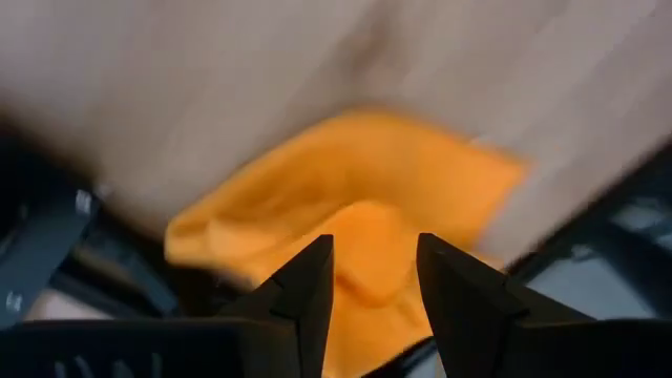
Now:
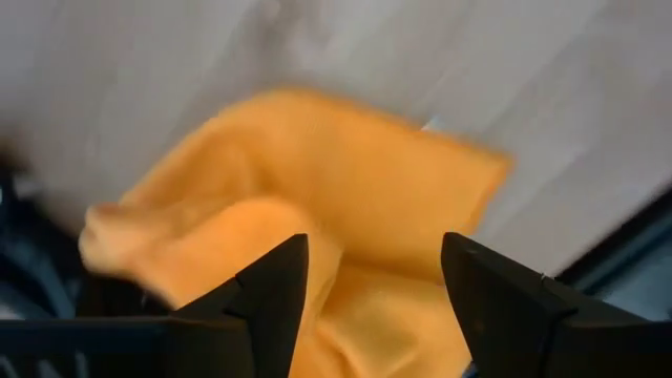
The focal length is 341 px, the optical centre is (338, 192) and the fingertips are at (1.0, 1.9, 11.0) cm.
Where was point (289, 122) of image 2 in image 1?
[370, 139]
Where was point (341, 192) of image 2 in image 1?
[408, 191]
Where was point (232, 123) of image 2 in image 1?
[325, 140]
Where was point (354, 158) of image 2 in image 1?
[420, 165]
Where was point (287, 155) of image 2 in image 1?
[368, 165]
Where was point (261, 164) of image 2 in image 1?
[348, 173]
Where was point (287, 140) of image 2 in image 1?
[368, 153]
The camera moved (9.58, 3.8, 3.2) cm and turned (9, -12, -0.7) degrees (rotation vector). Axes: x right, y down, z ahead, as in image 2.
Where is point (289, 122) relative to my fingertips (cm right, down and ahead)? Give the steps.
Same point in image 1: (370, 139)
Lens distortion: small
With the camera's turn undone = (370, 139) rotated by (-9, 12, 0.7) degrees = (444, 193)
Parallax in x = 444 - 289 = 155 px
Pixels from centre = 444 - 338 = 106 px
Depth = (focal length · move right - pixels from centre · move ahead) / parallax = (341 · 9.58 - 106 · 3.2) / 155 = (3266.78 - 339.2) / 155 = 2927.58 / 155 = 18.9 cm
Right of the camera = (x - centre x) · depth / focal length = (289 - 338) · 18.9 / 341 = -2.7 cm
Down from the camera = (y - centre y) · depth / focal length = (122 - 192) · 18.9 / 341 = -3.9 cm
From the fingertips = (right, down, depth) - fingertips = (-2.7, -3.9, 18.9) - (1.0, 1.9, 11.0) = (-3.7, -5.8, 7.9) cm
Between the fingers? no
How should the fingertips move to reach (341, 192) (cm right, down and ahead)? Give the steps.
Same point in image 1: (408, 191)
Lens distortion: small
With the camera's turn undone = (408, 191) rotated by (-9, 12, 0.7) degrees = (488, 248)
Parallax in x = 488 - 341 = 147 px
Pixels from centre = 488 - 338 = 150 px
Depth = (focal length · move right - pixels from centre · move ahead) / parallax = (341 · 9.58 - 150 · 3.2) / 147 = (3266.78 - 480) / 147 = 2786.78 / 147 = 19.0 cm
Right of the camera = (x - centre x) · depth / focal length = (341 - 338) · 19.0 / 341 = 0.2 cm
Down from the camera = (y - centre y) · depth / focal length = (192 - 192) · 19.0 / 341 = 0.0 cm
From the fingertips = (right, down, depth) - fingertips = (0.2, 0.0, 19.0) - (1.0, 1.9, 11.0) = (-0.8, -1.9, 8.0) cm
Between the fingers? no
